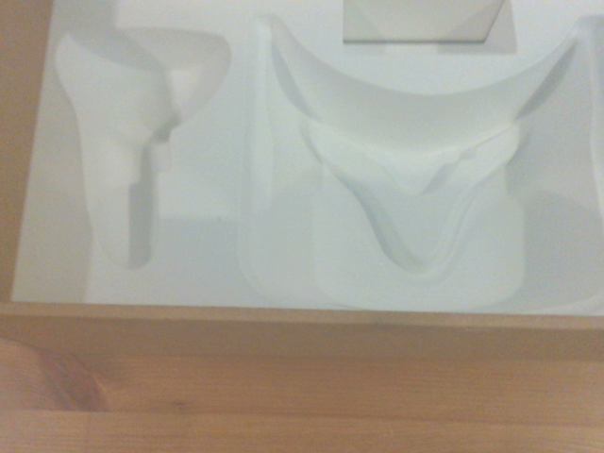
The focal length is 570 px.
measured depth of point x=14, y=370: 331 mm
viewer distance to point x=456, y=407: 319 mm
point x=456, y=407 ↔ point x=482, y=404 distance: 15 mm
measured distance point x=14, y=370 to point x=282, y=426: 157 mm
